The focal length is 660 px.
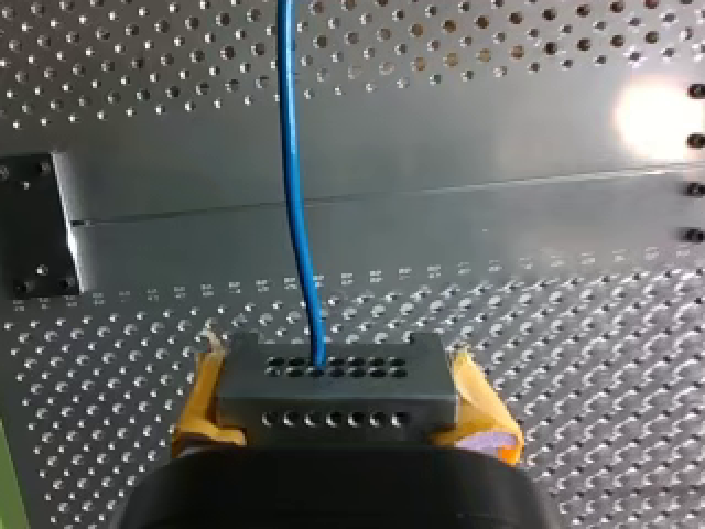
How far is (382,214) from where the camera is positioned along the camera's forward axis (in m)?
0.447

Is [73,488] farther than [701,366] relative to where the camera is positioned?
Yes

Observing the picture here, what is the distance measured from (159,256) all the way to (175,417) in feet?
0.401

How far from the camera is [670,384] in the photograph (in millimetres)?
465

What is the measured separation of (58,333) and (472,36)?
352 millimetres

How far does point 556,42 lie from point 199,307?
11.46 inches

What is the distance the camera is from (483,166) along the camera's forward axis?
17.20 inches

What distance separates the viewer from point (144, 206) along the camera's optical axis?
453 mm

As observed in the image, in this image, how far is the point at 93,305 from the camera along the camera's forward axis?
0.471 metres

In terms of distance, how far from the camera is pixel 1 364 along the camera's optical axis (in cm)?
48.5

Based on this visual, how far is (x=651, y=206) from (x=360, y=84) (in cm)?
20.2

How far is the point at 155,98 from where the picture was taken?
1.429 ft

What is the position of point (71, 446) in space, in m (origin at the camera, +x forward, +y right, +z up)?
(0.497, -0.215, -0.139)

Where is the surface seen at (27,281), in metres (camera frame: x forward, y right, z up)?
(0.462, -0.230, -0.012)

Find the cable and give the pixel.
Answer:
(291,166)

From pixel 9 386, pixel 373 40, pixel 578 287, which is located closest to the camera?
pixel 373 40

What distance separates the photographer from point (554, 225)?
1.455ft

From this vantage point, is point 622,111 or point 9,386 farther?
point 9,386
